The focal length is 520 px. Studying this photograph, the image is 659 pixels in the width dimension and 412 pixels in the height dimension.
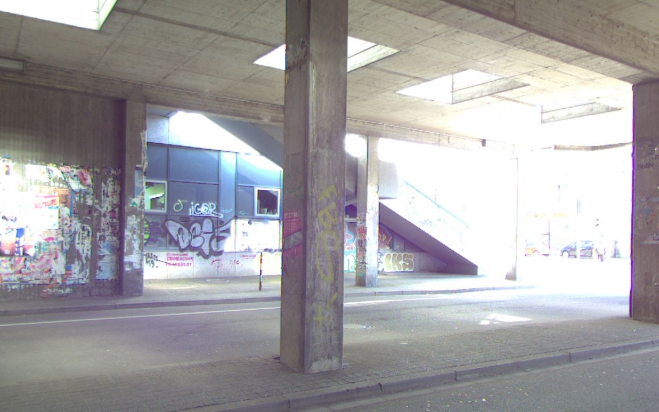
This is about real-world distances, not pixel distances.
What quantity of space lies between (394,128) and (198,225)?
6904 millimetres

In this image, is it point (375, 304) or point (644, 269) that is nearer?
point (644, 269)

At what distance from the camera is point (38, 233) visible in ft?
36.6

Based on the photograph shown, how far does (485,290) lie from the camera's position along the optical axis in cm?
1532

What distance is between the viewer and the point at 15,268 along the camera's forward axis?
10.9 m

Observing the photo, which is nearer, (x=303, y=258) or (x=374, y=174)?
(x=303, y=258)

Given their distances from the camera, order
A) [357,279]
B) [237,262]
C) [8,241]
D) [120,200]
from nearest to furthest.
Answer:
[8,241], [120,200], [357,279], [237,262]

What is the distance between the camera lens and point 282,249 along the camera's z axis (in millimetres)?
5482

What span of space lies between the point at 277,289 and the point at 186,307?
5.64m

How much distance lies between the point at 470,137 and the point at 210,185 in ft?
30.0

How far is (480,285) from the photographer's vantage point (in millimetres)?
17103

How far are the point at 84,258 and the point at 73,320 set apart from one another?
339cm

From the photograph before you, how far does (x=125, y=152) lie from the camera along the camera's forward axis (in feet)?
39.7

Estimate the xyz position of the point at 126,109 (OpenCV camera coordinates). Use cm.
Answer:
(-474, -215, 1214)

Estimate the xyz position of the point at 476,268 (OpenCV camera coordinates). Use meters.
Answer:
(5.88, 2.43, 21.39)

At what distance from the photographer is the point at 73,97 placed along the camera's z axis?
11723 mm

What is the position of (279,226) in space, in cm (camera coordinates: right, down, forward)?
(-53, 21, 555)

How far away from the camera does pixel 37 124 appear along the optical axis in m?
11.2

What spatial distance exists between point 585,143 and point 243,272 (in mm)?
13292

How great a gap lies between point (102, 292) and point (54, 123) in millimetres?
3786

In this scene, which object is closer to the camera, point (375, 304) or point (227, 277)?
point (375, 304)

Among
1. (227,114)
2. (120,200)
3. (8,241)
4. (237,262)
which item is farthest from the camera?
(237,262)

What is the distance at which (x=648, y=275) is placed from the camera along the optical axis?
927 centimetres
